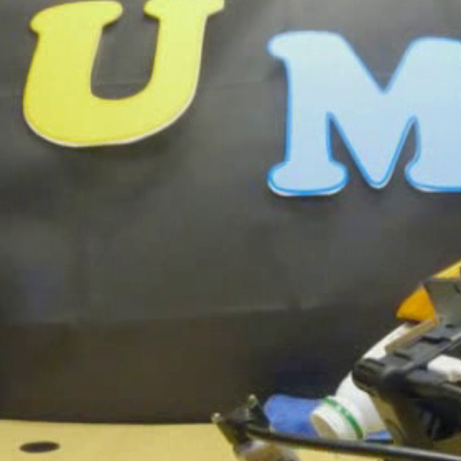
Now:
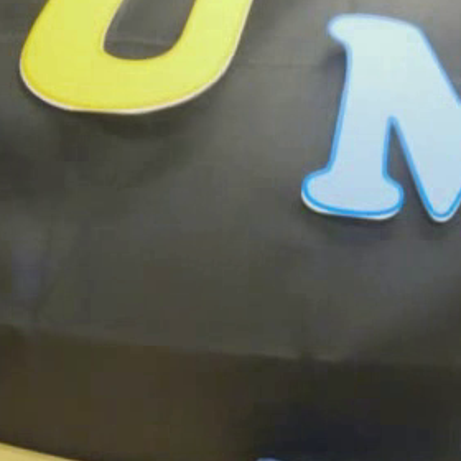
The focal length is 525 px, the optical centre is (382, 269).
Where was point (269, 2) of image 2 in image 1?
[216, 32]
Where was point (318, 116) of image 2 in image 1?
[272, 120]
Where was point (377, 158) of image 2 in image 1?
[323, 147]
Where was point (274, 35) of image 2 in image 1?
[225, 59]
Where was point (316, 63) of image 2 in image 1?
[263, 77]
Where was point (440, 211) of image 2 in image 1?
[378, 180]
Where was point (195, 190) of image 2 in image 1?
[187, 193]
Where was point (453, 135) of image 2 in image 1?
[381, 119]
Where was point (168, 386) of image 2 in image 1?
[194, 346]
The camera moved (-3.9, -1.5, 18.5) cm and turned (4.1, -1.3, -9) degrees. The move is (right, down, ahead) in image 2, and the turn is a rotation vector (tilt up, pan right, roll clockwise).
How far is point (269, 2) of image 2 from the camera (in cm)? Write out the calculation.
In image 1: (216, 32)
Lens distortion: too large to triangulate
Depth by eye ~ 65.8 cm
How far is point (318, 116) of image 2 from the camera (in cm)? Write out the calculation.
In image 1: (272, 120)
Lens distortion: too large to triangulate
Depth by eye ~ 64.7 cm
